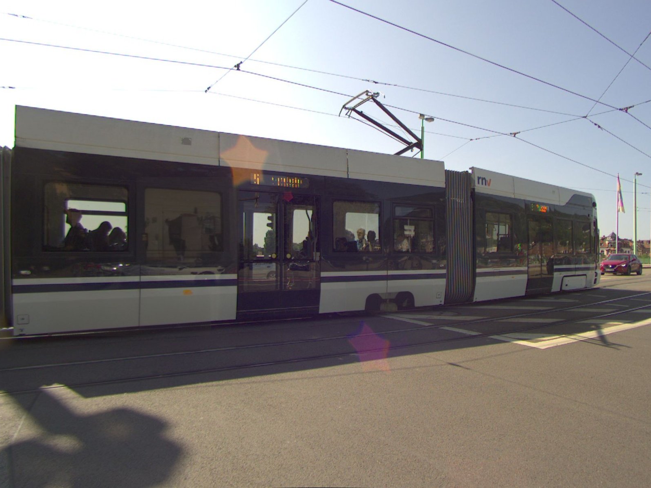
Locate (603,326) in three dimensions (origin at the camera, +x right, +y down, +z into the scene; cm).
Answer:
(519, 149, 749)

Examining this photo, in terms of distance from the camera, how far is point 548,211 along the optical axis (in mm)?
13060

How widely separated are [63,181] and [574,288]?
15044mm

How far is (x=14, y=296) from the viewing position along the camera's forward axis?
20.1ft

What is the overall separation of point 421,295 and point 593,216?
34.9ft

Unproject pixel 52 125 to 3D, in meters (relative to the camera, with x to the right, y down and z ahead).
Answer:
(-4.28, -1.78, 6.27)

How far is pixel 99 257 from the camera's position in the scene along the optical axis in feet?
21.1

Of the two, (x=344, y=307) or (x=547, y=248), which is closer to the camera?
(x=344, y=307)

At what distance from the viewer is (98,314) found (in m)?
6.55

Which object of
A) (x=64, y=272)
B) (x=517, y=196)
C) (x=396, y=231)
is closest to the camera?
(x=64, y=272)

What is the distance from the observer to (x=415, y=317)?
28.0 feet

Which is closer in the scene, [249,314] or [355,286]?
[249,314]

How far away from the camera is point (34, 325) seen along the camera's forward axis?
6.34 m

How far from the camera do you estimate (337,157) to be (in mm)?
8646

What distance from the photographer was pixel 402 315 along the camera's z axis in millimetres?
8723

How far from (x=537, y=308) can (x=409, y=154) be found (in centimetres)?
487

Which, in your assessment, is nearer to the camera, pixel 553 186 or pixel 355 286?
pixel 355 286

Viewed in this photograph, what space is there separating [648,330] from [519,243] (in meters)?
5.10

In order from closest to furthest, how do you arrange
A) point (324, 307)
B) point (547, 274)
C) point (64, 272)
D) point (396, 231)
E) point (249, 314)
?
point (64, 272) → point (249, 314) → point (324, 307) → point (396, 231) → point (547, 274)

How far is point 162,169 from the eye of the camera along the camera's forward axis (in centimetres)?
698

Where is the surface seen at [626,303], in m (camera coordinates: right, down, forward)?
(7.94, 1.50, 10.61)

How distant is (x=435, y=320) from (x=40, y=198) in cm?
734

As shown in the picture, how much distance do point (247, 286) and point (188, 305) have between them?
1.10 meters
